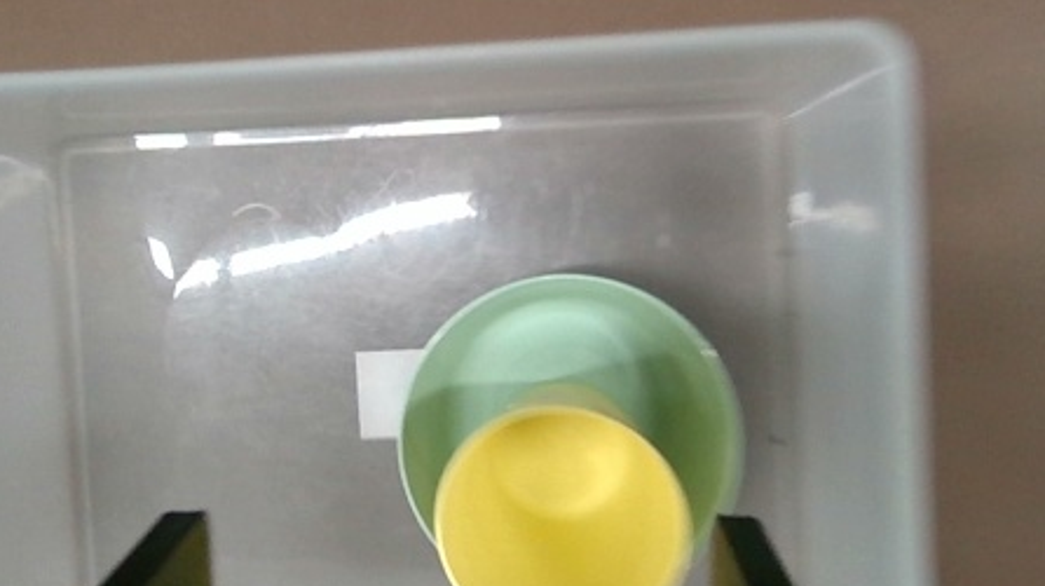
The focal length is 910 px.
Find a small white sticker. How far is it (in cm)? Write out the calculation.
Location: (383, 373)
Opposite edges: (390, 350), (390, 437)
Apparent size = 437 - 350 = 87 px
Physical size ~ 3.5 cm
Depth = focal length * physical size / apparent size = 910 * 3.5 / 87 = 36.6 cm
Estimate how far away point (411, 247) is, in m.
0.357
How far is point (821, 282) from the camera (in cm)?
34.0
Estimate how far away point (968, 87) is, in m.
0.346
